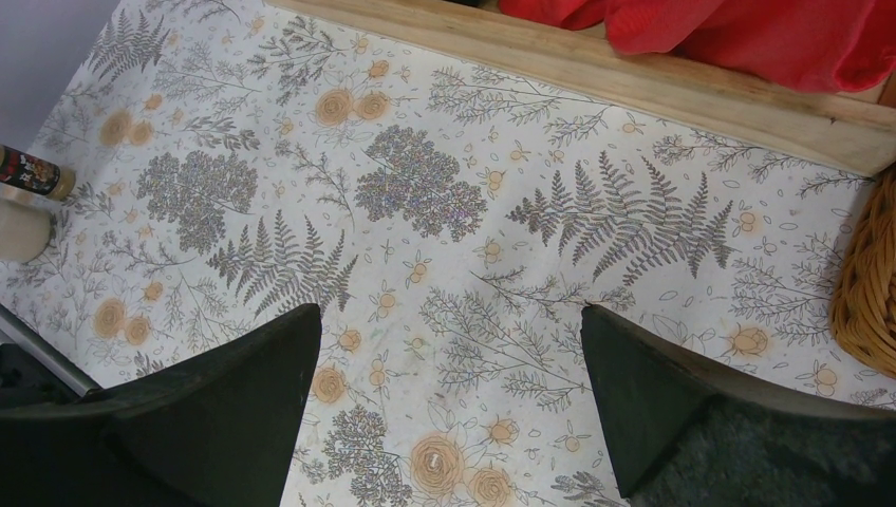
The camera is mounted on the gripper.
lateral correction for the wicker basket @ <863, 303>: Right 21 cm.
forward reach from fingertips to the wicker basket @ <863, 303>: 5 cm.
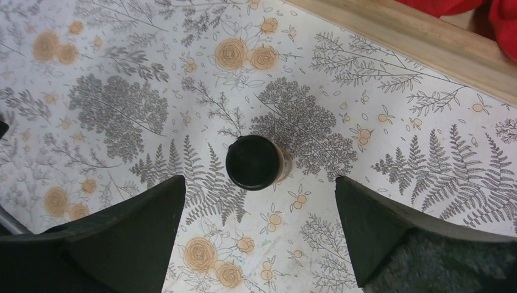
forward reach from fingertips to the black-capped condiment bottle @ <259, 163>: 3 cm.
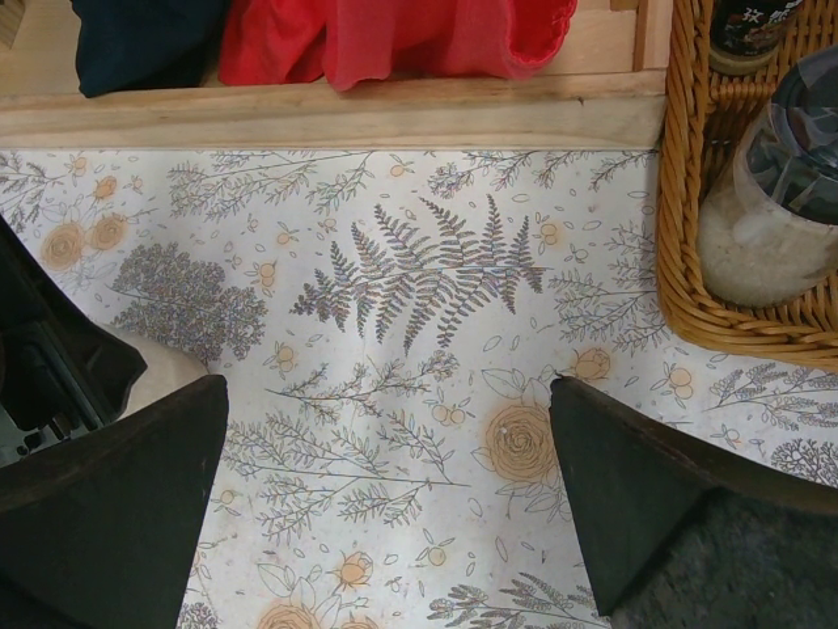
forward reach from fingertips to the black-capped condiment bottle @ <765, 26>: 22 cm.
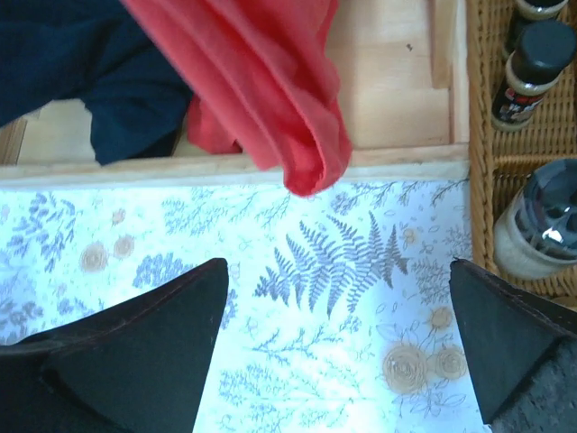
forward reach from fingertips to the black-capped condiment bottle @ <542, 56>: 18 cm.
